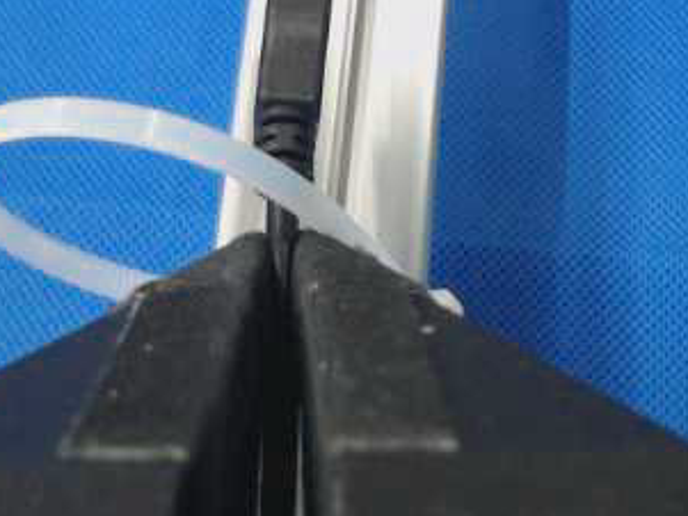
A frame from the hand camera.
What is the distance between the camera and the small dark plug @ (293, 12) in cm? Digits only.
16.4
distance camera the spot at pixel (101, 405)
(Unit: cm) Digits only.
9.2
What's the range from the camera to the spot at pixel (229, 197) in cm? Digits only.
20.1
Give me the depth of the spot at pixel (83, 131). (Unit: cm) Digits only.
15.4
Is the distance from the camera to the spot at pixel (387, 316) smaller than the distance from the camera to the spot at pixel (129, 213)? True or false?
True
